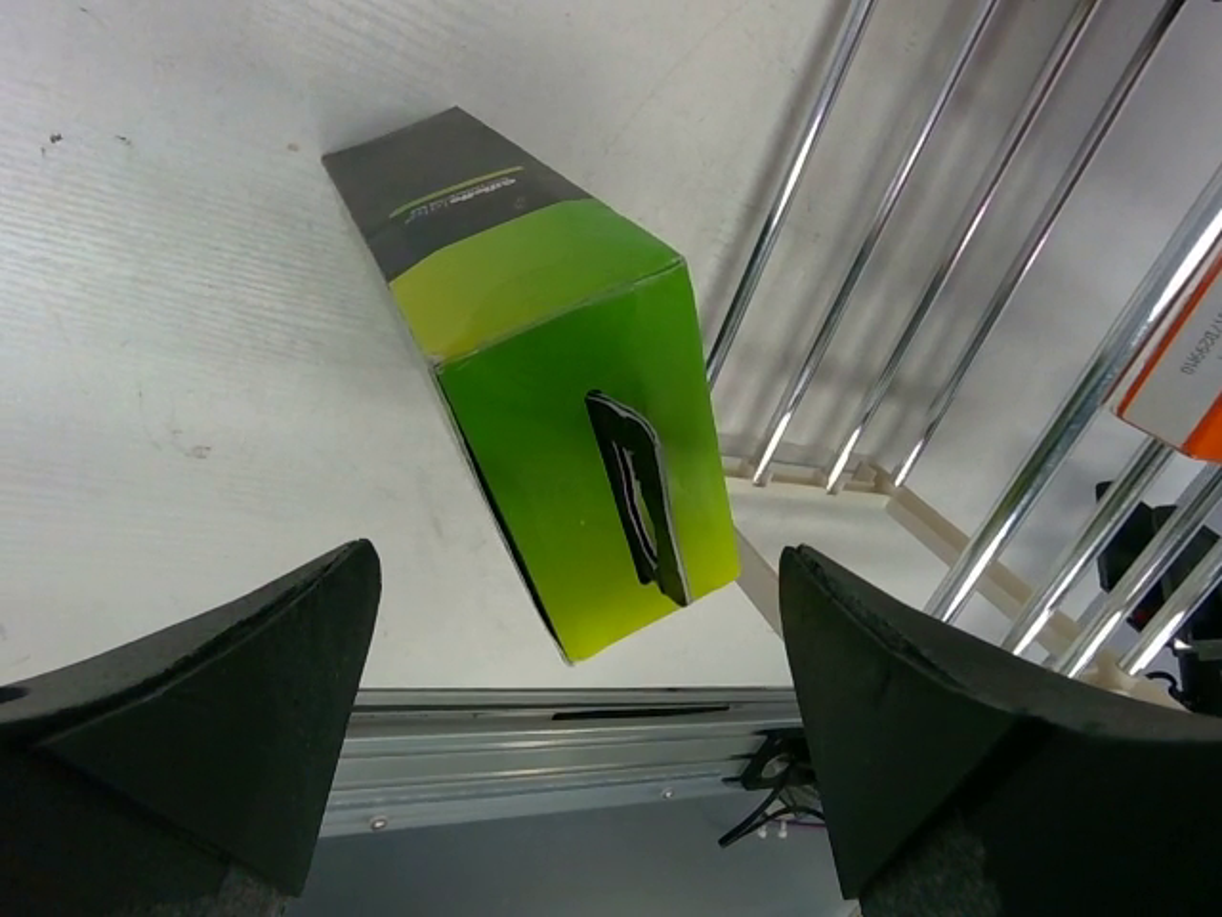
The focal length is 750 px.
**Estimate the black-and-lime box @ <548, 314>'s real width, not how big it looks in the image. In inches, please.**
Around 2.1 in across.

